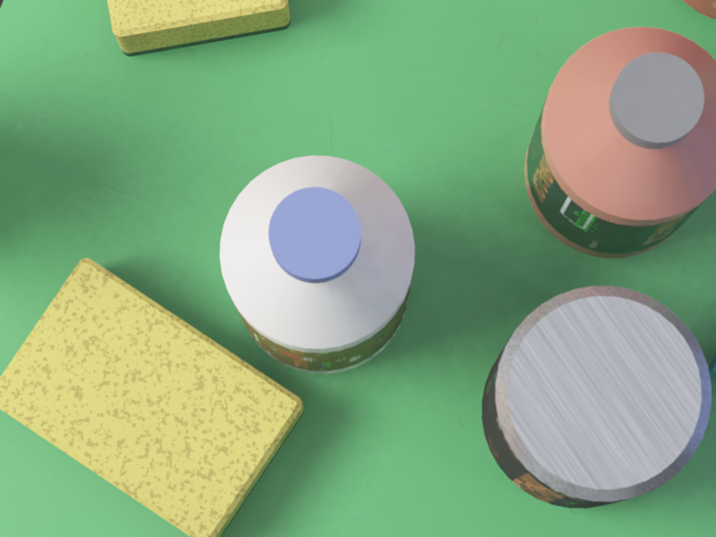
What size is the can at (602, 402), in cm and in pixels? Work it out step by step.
Actual size ≈ 7.4 cm
Opposite edges: (505, 345), (691, 456)
Size in the image = √((691 − 505)² + (456 − 345)²) = 217 px
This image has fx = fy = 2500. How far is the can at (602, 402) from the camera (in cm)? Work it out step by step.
Distance = focal length × actual size / size in the image = 2500 × 7.4 / 217 = 85.3 cm
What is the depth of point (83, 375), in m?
0.927
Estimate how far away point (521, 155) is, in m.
0.970
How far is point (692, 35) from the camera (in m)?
0.976
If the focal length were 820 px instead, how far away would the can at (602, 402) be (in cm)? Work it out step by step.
Distance = focal length × actual size / size in the image = 820 × 7.4 / 217 = 28.0 cm
